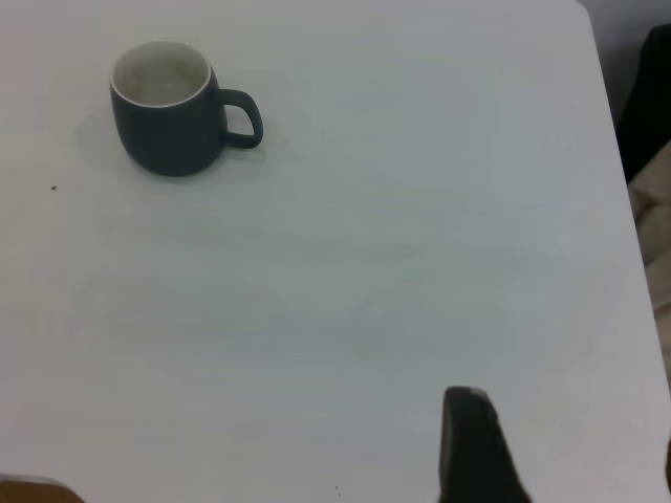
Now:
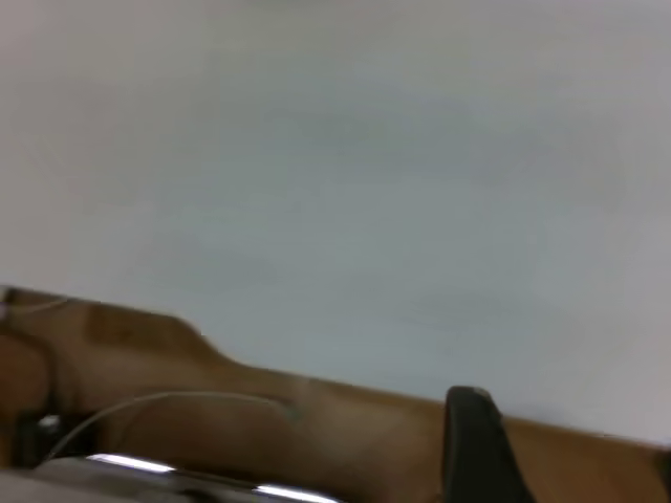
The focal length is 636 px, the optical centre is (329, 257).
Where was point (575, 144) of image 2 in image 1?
[415, 290]
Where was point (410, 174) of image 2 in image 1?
[279, 323]
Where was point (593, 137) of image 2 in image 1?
[430, 284]
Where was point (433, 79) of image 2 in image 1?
[293, 244]
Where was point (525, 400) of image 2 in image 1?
out of view
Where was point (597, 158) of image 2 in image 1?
[435, 301]
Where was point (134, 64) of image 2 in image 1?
[17, 243]
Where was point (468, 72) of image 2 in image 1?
[321, 238]
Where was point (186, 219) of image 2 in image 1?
[60, 380]
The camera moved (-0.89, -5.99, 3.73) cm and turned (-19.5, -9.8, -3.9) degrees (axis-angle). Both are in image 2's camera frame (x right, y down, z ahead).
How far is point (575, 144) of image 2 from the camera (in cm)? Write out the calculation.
Same point in image 1: (415, 290)
Lens distortion: small
With the camera's turn undone = (415, 290) rotated by (19.5, 9.8, 3.9) degrees = (542, 75)
Parallax in y = 75 - 144 = -69 px
Pixels from centre = 75 - 257 = -182 px
Depth = (focal length × move down - pixels from centre × move ahead) / parallax = (636 × (-5.99) - (-182) × 3.73) / (-69) = (-3809.64 - (-678.86)) / (-69) = -3130.78 / (-69) = 45.4 cm
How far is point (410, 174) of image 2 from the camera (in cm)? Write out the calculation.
Same point in image 1: (279, 323)
Lens distortion: small
With the camera's turn undone = (279, 323) rotated by (19.5, 9.8, 3.9) degrees = (392, 103)
Parallax in y = 103 - 174 = -71 px
Pixels from centre = 103 - 257 = -154 px
Depth = (focal length × move down - pixels from centre × move ahead) / parallax = (636 × (-5.99) - (-154) × 3.73) / (-71) = (-3809.64 - (-574.42)) / (-71) = -3235.22 / (-71) = 45.6 cm
